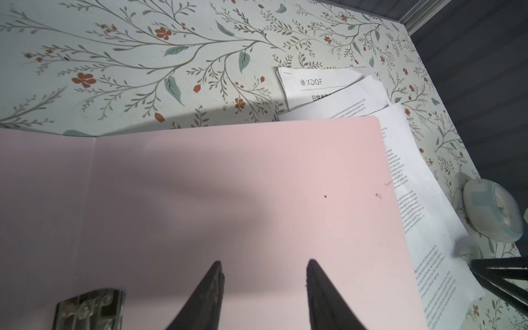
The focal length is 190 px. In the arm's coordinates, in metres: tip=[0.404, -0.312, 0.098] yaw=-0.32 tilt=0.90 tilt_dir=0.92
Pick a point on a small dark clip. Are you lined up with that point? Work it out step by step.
Small dark clip: pixel (88, 308)
Going straight down, the gripper lands at: (238, 263)
Offset right in the image ≈ -0.090 m
Offset up in the image ≈ -0.022 m
Image right, in the arm's axes = (cos(yaw), sin(yaw)) = (cos(-0.32), sin(-0.32)) = (0.949, -0.315)
Image up, in the arm's axes = (-sin(yaw), cos(yaw)) = (0.315, 0.949)
Move = offset right × image right + offset up × image up = -0.090 × (0.949, -0.315) + (-0.022) × (0.315, 0.949) = (-0.092, 0.007) m
Target = tip + move = (0.404, -0.312) + (-0.092, 0.007) = (0.312, -0.305) m
Length of the move = √((-0.092)² + 0.007²) = 0.092 m
Lined up (within 0.02 m)? 0.092 ≥ 0.02, so no
